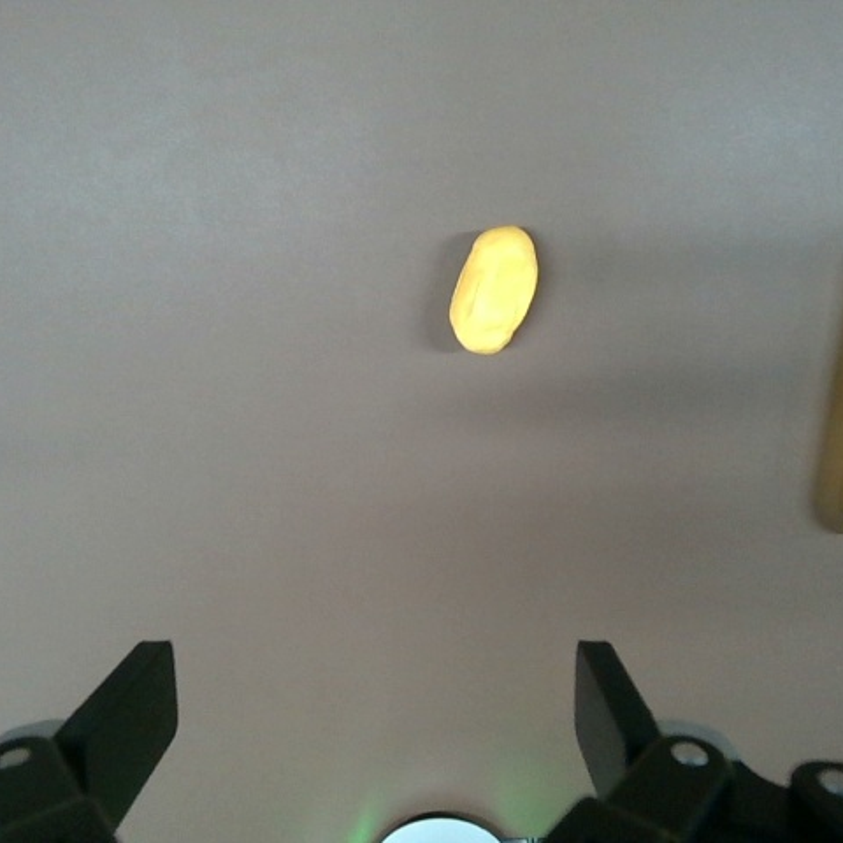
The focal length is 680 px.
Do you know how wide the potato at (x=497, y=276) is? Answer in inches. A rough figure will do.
2
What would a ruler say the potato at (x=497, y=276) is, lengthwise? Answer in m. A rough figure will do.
0.09
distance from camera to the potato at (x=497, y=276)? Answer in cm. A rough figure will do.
47
